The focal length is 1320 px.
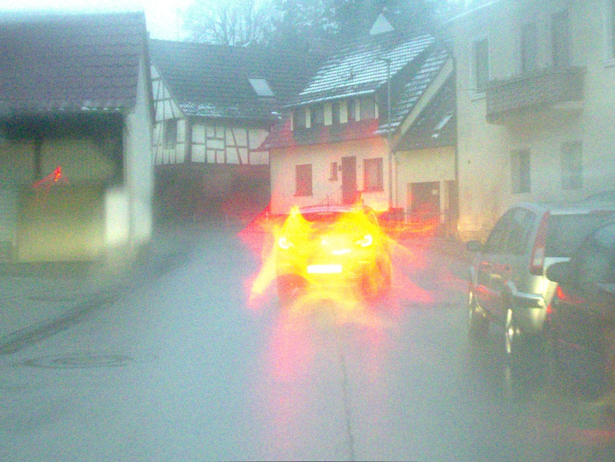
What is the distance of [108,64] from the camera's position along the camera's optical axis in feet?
95.5

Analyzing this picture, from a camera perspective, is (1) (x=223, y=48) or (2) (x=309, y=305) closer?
(2) (x=309, y=305)

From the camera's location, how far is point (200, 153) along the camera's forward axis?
62.2m

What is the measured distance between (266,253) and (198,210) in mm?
42250

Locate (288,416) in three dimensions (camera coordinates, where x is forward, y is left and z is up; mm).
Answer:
(9648, 140, -1349)

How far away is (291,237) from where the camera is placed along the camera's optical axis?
19.9 m

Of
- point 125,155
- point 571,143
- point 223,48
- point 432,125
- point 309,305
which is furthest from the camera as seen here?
point 223,48

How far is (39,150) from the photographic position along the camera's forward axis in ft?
101

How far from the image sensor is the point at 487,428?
906 centimetres

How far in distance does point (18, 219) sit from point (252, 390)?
20928 mm

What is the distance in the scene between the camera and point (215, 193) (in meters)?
62.3

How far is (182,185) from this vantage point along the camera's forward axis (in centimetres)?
6314

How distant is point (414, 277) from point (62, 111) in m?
11.4

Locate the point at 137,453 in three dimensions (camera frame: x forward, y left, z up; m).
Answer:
(8.30, 1.07, -1.39)

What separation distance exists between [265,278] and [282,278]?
27 centimetres

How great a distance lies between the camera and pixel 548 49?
35806 mm

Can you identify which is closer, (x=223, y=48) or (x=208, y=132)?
(x=208, y=132)

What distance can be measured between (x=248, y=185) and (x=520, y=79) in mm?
29577

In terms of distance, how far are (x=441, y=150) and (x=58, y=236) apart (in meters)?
22.2

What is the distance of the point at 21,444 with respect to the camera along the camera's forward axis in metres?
8.44

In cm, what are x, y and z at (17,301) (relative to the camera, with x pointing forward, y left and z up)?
(1919, 423, -101)

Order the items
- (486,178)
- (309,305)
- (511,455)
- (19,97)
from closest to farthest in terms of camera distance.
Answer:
(511,455) < (309,305) < (19,97) < (486,178)
